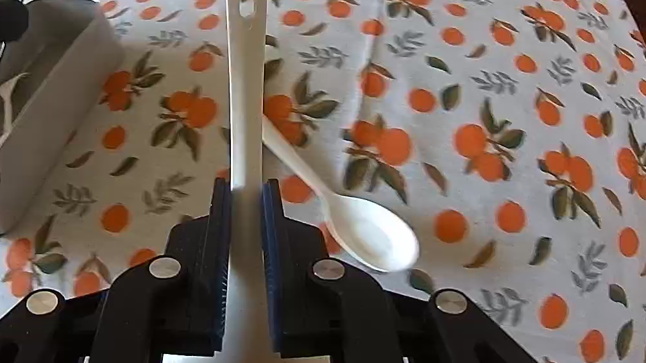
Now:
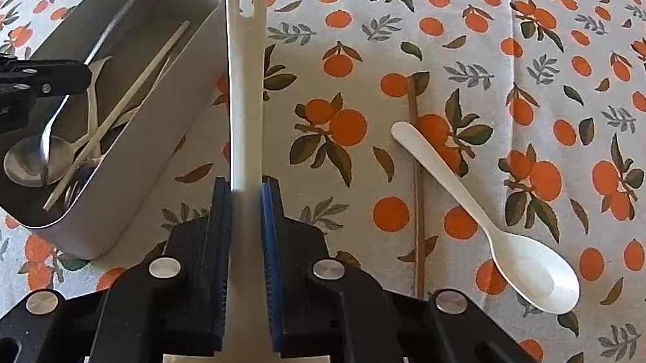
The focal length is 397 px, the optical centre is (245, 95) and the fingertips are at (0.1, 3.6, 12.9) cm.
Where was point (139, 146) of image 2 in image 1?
[33, 138]
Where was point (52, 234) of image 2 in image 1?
out of view
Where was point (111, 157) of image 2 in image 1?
[7, 146]
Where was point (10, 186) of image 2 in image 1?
out of view
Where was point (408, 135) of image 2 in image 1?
[253, 114]
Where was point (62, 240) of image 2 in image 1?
out of view
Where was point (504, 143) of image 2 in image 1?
[350, 115]
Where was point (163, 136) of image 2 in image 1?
[55, 130]
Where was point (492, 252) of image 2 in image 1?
[327, 214]
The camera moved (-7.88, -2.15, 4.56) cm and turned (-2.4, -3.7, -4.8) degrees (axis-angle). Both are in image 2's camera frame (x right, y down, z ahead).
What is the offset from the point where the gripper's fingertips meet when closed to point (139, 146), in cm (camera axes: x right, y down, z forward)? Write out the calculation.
Match in image 1: (33, 138)
Lens distortion: too large to triangulate
Depth ≈ 21.9 cm
Right of the camera ≈ -6.0 cm
Down from the camera ≈ 2.9 cm
From the fingertips = (right, down, depth) − fingertips = (-6.0, 2.9, 21.9) − (0.1, 3.6, 12.9) = (-6.1, -0.7, 9.0) cm
Between the fingers? no
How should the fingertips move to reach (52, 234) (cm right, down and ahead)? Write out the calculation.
Match in image 1: out of view, so can't triangulate
Depth ≈ 17.9 cm
Right of the camera ≈ -10.0 cm
Down from the camera ≈ 7.2 cm
From the fingertips = (right, down, depth) − fingertips = (-10.0, 7.2, 17.9) − (0.1, 3.6, 12.9) = (-10.1, 3.6, 5.0) cm
Between the fingers? no
